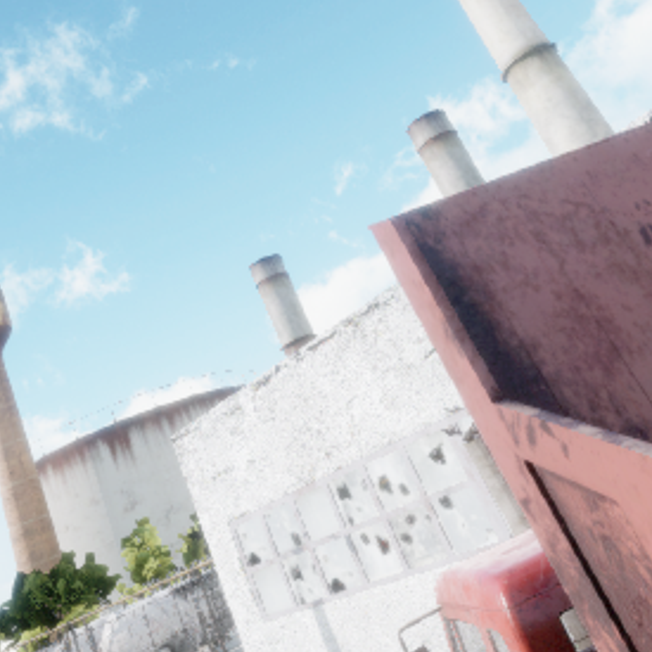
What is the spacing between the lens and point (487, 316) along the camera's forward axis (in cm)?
429

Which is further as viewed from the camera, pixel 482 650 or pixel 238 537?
pixel 238 537

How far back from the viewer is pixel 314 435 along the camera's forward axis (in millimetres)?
18454

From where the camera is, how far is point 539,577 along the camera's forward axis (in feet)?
18.2

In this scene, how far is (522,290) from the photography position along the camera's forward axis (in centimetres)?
436

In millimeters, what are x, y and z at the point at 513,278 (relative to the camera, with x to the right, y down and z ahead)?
(1024, -298, 4376)

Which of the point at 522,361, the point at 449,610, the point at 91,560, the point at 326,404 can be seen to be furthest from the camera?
the point at 91,560

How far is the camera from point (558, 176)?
464cm

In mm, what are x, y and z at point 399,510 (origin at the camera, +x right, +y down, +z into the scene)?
(1435, 3727, 17100)

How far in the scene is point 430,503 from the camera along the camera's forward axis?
16546mm

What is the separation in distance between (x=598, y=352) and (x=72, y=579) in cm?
5588

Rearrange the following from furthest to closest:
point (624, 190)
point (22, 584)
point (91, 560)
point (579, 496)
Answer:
point (91, 560) > point (22, 584) > point (624, 190) > point (579, 496)

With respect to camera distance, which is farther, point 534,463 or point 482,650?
point 482,650

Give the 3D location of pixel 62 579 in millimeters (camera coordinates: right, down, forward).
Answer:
(-18289, 16914, 53899)

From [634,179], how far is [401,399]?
12.1 meters

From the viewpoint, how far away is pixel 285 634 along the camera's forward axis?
20.1 m

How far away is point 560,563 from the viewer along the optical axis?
382 cm

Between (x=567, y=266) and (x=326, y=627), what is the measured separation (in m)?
16.4

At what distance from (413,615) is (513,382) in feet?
46.6

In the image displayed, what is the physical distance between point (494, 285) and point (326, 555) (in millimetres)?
20497

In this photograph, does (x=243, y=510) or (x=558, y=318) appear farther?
(x=243, y=510)

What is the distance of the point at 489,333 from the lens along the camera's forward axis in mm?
4255

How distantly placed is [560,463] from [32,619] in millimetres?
57784
